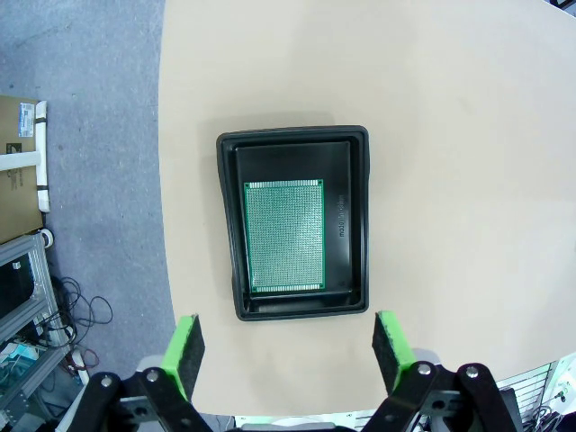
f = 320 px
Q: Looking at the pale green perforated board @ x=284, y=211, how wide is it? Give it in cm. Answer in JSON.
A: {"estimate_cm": 7.8}
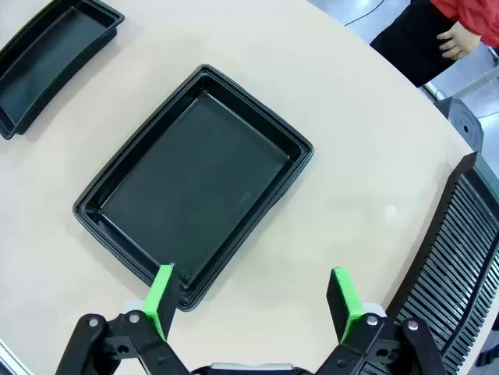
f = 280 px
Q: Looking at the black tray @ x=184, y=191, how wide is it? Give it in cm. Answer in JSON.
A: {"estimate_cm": 13.4}
